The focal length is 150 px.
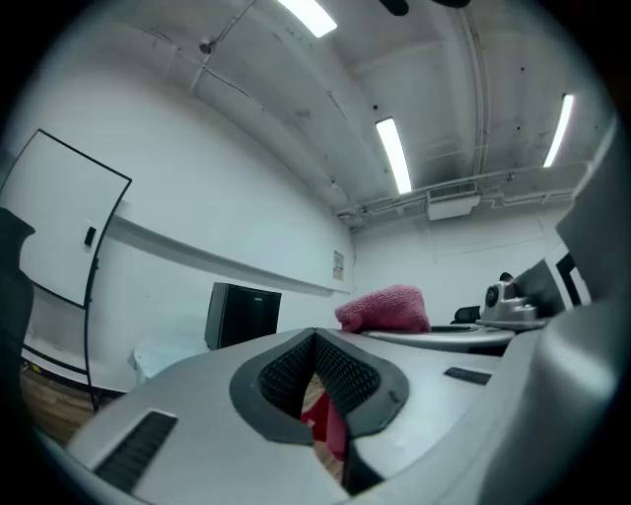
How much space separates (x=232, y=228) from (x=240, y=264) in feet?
1.172

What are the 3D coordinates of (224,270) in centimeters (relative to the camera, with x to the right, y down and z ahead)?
(-88.2, 17.5, 129.9)

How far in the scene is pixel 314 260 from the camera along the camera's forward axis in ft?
7.262

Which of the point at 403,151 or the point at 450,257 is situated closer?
the point at 403,151

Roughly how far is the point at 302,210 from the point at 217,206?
3.961 feet

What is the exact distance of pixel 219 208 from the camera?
119.1cm

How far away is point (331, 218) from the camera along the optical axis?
2.799m

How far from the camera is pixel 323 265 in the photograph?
2.390 m

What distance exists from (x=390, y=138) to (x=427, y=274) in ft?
7.619

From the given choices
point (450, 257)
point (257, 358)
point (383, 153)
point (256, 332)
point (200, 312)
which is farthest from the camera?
point (450, 257)

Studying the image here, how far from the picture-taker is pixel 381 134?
47.93 inches

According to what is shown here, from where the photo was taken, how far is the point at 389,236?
3.015 m

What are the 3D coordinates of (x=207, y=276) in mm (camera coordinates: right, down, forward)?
(-979, 218, 1165)

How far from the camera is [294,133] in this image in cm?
152.2

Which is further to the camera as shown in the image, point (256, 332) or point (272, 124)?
point (272, 124)

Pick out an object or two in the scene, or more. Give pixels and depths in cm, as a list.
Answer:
- pink cloth [385, 309]: 8.7 cm

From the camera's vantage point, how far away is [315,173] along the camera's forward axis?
2.108m

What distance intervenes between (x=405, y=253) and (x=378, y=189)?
1368mm
